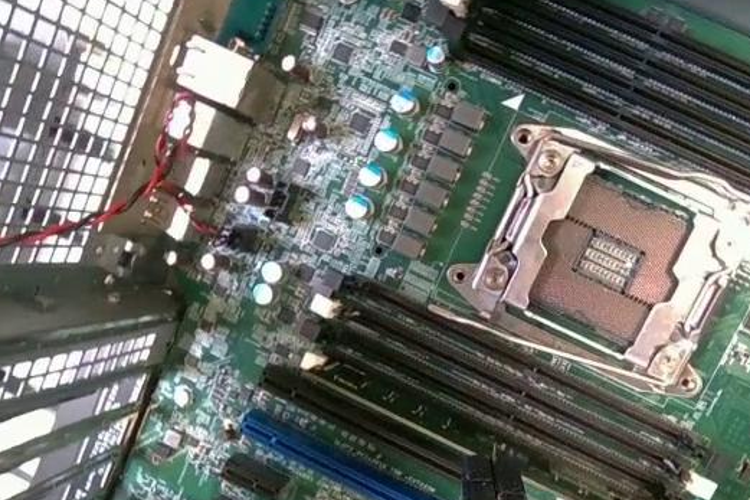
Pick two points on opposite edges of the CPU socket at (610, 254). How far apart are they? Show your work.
Real size ~ 8.2 cm
Endpoints: (507, 211), (719, 301)
Size in the image = sqrt((719 - 507)**2 + (301 - 211)**2) = 230 px
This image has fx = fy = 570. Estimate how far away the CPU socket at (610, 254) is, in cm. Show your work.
Depth = focal length * real size / size in the image = 570 * 8.2 / 230 = 20.3 cm
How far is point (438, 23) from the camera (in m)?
0.200
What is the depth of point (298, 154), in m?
0.216
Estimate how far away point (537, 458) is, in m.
0.209
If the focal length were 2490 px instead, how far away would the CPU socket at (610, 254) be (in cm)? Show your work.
Depth = focal length * real size / size in the image = 2490 * 8.2 / 230 = 88.8 cm
